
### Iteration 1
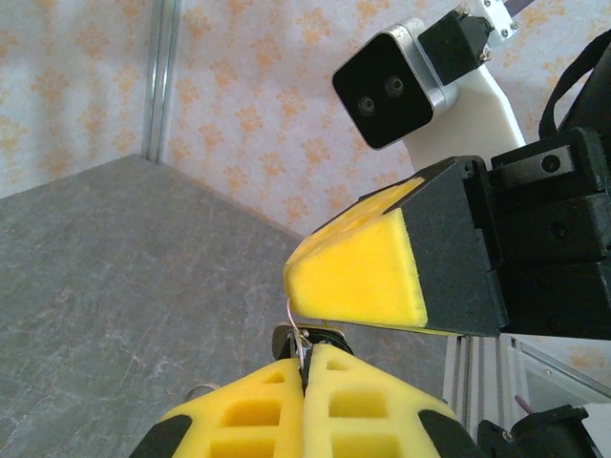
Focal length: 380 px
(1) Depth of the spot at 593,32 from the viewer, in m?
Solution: Approx. 0.462m.
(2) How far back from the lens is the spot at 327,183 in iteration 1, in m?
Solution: Approx. 0.691m.
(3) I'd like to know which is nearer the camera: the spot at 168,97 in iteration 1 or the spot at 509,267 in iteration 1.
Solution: The spot at 509,267 in iteration 1.

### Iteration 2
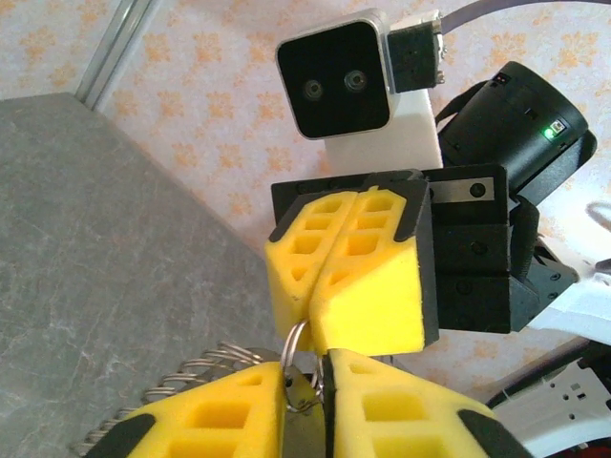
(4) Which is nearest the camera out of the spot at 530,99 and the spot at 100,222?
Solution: The spot at 530,99.
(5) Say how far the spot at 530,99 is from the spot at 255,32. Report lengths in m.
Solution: Approx. 0.524m.
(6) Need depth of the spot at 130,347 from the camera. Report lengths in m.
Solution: Approx. 0.432m.
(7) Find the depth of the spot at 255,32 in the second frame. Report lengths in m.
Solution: Approx. 0.606m.
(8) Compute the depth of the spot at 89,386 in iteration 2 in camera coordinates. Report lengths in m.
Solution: Approx. 0.374m.
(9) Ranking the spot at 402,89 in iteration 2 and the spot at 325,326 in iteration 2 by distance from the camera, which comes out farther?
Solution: The spot at 402,89 in iteration 2.
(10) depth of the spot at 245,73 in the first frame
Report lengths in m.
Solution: Approx. 0.664m.
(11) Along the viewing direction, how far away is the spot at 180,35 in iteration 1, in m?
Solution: Approx. 0.682m.
